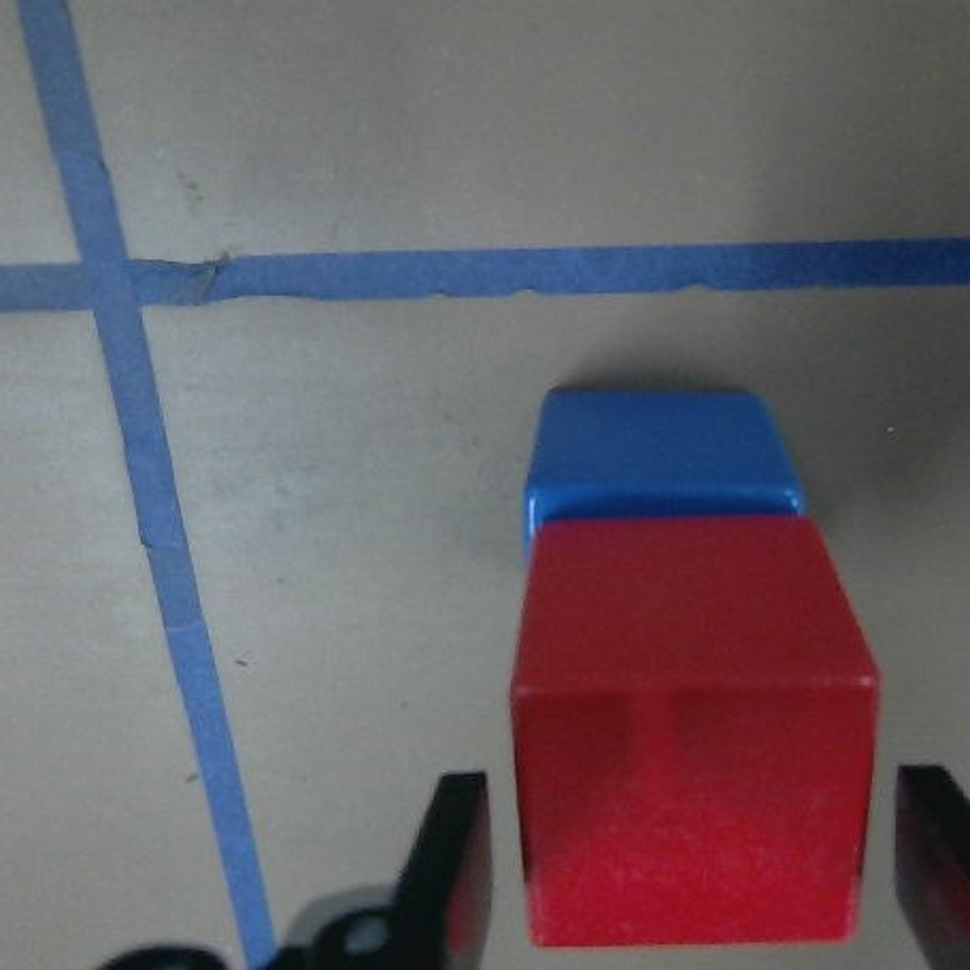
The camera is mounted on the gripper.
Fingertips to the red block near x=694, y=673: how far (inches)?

about 1.6 in

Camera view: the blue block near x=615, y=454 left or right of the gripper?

left

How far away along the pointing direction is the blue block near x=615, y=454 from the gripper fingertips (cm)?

about 3.2 cm

